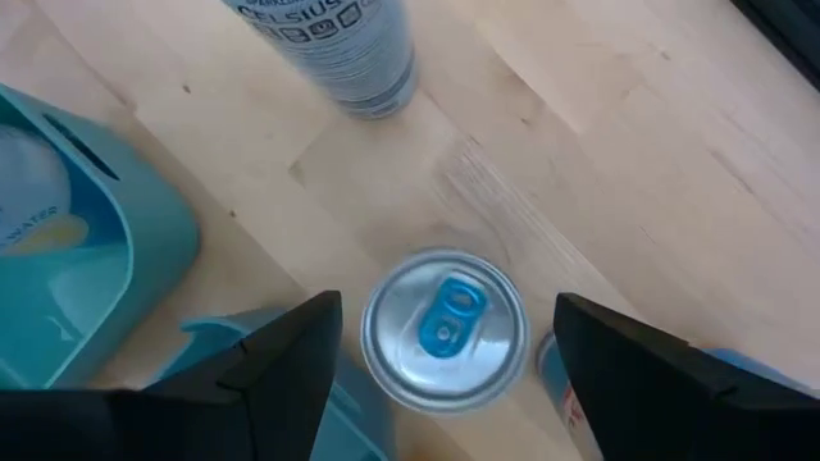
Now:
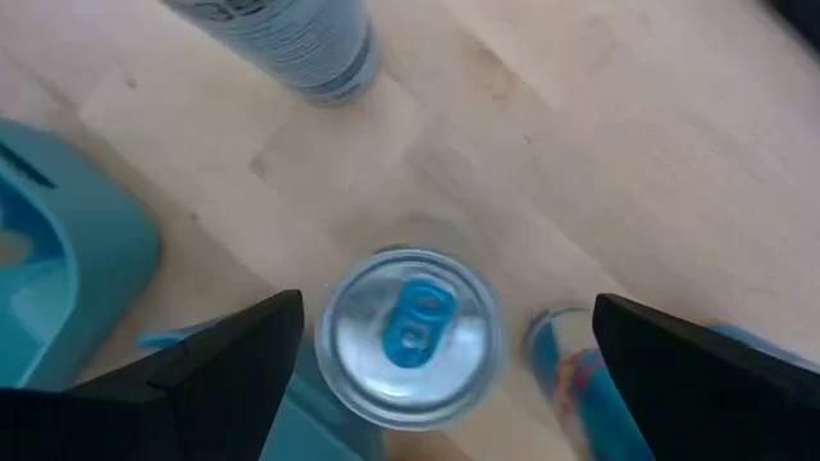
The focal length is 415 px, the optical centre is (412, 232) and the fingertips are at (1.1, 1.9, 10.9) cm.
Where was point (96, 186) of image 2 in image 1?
[148, 180]
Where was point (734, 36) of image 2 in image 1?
[751, 78]
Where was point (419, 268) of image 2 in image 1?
[455, 268]
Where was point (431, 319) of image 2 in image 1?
[464, 315]
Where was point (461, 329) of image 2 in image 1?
[491, 326]
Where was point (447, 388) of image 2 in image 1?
[475, 379]
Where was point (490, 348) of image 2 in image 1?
[516, 345]
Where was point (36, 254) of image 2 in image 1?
[88, 239]
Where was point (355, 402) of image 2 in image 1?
[392, 388]
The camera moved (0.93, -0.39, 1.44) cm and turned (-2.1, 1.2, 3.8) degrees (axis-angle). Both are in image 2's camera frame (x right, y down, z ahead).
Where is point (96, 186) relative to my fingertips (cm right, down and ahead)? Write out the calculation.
Same point in image 1: (148, 180)
Lens distortion: small
Without the rotation = (148, 180) rotated by (2.1, -1.2, -3.8) degrees = (131, 182)
Shift in x = 131 − 96 = 35 px
Pixels from centre = 131 − 412 = -281 px
Depth = (focal length × move right − pixels from centre × move ahead) ÷ shift = (415 × 0.93 − (-281) × 1.44) ÷ 35 = (385.95 − (-404.64)) ÷ 35 = 790.59 ÷ 35 = 22.6 cm
Right of the camera ≈ -17.4 cm
Down from the camera ≈ -2.6 cm
Offset = (right, down, depth) − fingertips = (-17.4, -2.6, 22.6) − (1.1, 1.9, 10.9) = (-18.5, -4.5, 11.7) cm
Would closing now pinch that exact spot? no
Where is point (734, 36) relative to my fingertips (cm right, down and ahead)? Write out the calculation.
Same point in image 1: (751, 78)
Lens distortion: small
Without the rotation = (751, 78) rotated by (2.1, -1.2, -3.8) degrees = (730, 41)
Shift in y = 41 − 36 = 5 px, too small to triangulate
Depth ≈ 22.0 cm
Right of the camera ≈ 17.3 cm
Down from the camera ≈ -10.6 cm
Offset = (right, down, depth) − fingertips = (17.3, -10.6, 22.0) − (1.1, 1.9, 10.9) = (16.2, -12.5, 11.1) cm
Would closing now pinch that exact spot? no
